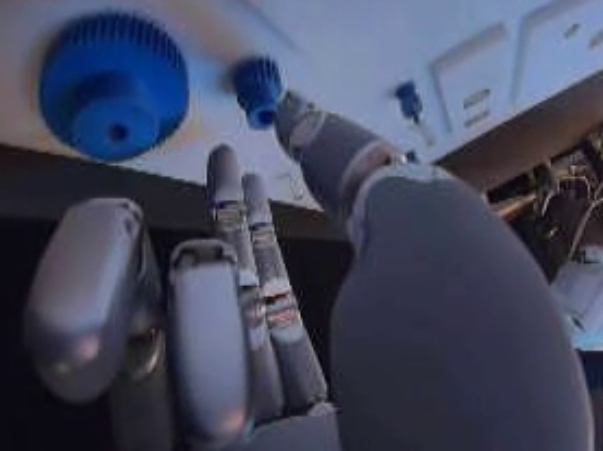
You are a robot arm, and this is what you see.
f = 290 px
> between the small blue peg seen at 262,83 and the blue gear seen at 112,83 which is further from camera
the small blue peg
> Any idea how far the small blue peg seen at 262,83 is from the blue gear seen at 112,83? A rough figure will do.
6 cm
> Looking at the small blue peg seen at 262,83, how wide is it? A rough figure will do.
2 cm
